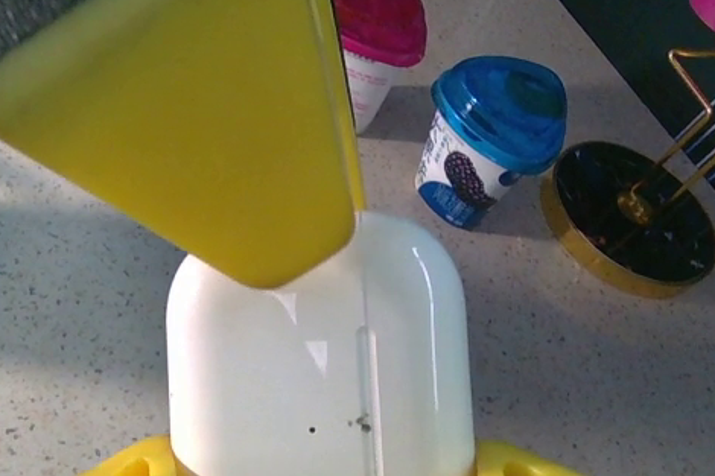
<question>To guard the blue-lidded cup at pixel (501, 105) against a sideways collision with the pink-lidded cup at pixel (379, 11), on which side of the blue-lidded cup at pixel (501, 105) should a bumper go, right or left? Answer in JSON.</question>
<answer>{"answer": "left"}</answer>
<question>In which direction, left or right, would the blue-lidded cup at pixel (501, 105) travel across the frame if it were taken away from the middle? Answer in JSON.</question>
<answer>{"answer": "right"}</answer>
